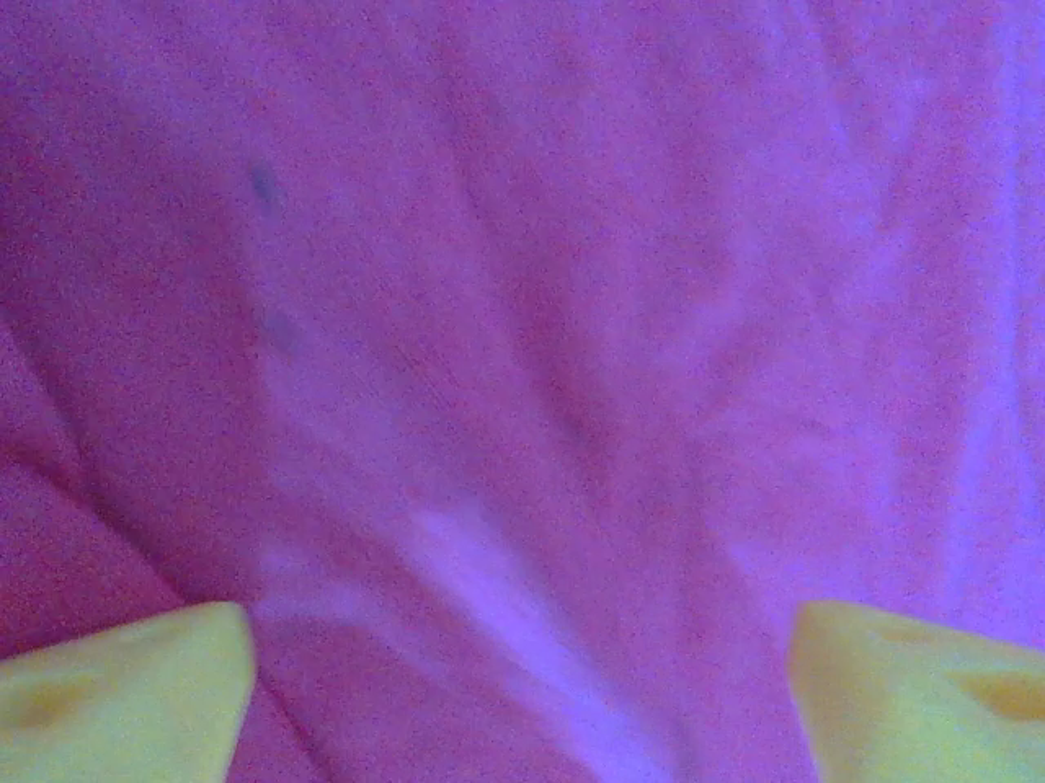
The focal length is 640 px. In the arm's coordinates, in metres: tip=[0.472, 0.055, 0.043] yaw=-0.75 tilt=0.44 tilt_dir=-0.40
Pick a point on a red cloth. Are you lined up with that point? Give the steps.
Red cloth: at (520, 346)
Going straight down, the gripper lands at: (475, 573)
Gap right in the image ≈ 0.008 m
Gap up in the image ≈ 0.039 m
Image right, in the arm's axes = (cos(yaw), sin(yaw)) = (cos(-0.75), sin(-0.75)) = (0.732, -0.682)
Image up, in the arm's axes = (-sin(yaw), cos(yaw)) = (0.682, 0.732)
Move = gap right × image right + gap up × image up = 0.008 × (0.732, -0.682) + 0.039 × (0.682, 0.732) = (0.032, 0.023) m
Goal = tip + move = (0.472, 0.055) + (0.032, 0.023) = (0.504, 0.078) m
Distance to move = √(0.032² + 0.023²) = 0.039 m
Lined up (within 0.02 m)? 0.039 ≥ 0.02, so no
